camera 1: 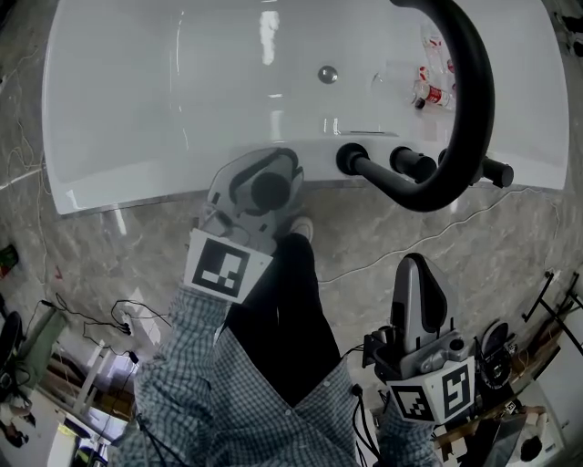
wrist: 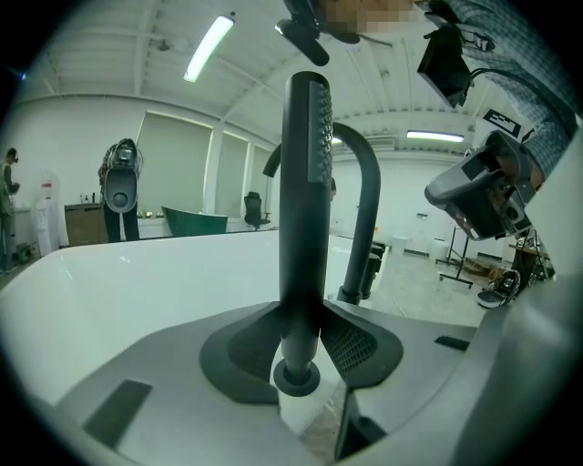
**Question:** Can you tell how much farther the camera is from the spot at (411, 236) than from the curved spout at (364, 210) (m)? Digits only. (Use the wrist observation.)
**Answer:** 2.86

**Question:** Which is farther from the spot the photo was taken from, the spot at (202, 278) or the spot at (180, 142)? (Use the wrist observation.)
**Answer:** spot at (180, 142)

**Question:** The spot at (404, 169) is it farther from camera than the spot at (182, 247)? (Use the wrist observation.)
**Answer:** Yes.

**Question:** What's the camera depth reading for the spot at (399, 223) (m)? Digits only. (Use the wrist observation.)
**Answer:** 3.17

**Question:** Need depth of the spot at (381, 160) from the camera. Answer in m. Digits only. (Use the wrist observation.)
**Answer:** 3.22

